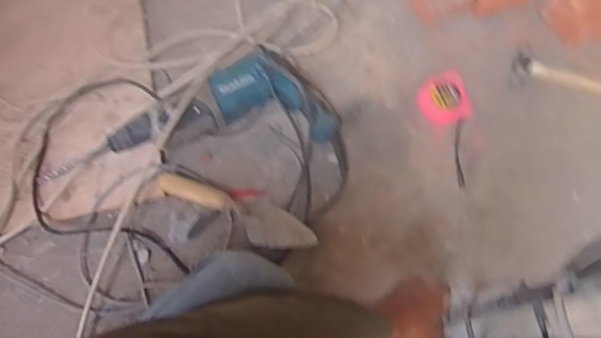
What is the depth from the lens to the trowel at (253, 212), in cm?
80.3
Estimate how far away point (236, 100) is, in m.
0.82
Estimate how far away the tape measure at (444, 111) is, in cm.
85.6
